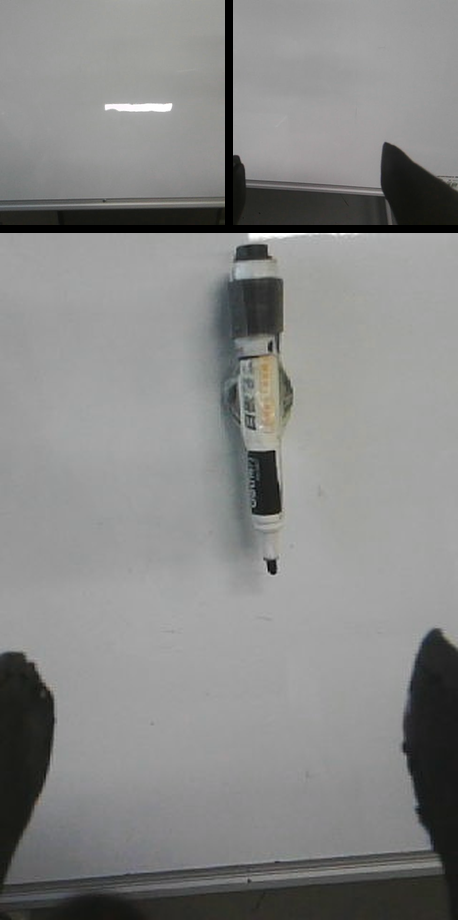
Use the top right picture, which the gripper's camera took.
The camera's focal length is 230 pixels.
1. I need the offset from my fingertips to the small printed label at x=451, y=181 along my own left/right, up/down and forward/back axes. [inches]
right by 9.6 / down by 7.5 / forward by 9.1
